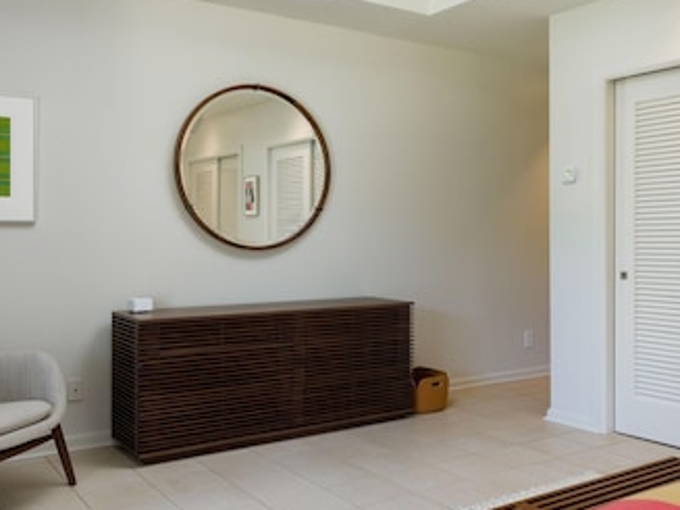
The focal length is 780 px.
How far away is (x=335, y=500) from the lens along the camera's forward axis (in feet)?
10.6

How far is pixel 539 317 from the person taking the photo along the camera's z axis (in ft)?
19.7

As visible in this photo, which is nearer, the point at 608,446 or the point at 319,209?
the point at 608,446

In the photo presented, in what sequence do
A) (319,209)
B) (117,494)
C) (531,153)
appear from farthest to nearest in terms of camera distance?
(531,153) > (319,209) > (117,494)

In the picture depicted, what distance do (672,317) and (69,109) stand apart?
3306 mm

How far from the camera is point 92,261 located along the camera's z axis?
425cm

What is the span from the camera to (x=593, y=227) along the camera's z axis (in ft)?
14.1

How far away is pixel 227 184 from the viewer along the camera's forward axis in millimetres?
4629

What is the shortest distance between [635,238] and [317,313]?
70.9 inches

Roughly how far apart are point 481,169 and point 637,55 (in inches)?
71.2

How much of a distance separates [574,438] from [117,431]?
96.5 inches

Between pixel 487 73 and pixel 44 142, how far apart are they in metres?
3.10

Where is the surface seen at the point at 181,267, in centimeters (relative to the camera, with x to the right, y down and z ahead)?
(-88, 8, 450)

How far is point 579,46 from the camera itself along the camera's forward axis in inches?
171

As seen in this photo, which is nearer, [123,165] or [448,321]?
[123,165]

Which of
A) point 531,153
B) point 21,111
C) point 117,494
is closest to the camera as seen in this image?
point 117,494

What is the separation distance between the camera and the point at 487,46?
5.42 m

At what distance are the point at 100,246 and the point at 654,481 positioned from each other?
3050mm

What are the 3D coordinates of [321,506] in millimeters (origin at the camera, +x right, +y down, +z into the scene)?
(-74, 1038, 3169)

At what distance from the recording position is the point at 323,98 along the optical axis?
4970 millimetres

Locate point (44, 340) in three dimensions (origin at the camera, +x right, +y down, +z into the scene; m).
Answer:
(-1.50, 0.44, 4.12)

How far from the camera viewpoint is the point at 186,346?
397 centimetres

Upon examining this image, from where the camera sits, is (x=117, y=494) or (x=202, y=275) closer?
(x=117, y=494)
